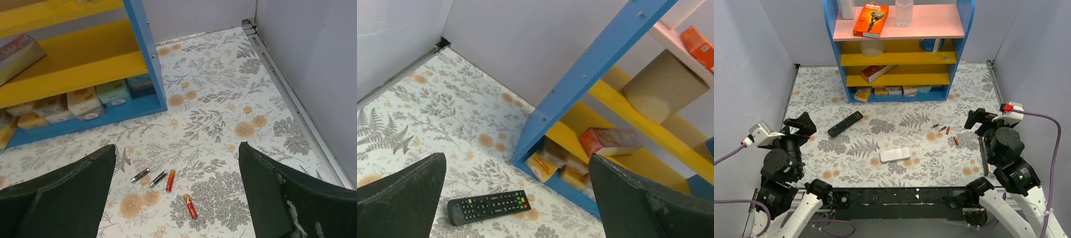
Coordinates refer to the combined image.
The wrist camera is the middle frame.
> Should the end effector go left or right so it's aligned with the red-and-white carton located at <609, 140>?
right
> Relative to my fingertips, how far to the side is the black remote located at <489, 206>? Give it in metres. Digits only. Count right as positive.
-0.058
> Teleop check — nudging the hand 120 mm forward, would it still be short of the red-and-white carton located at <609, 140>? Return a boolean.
True
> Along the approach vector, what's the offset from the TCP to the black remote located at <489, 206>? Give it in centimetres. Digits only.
10.9
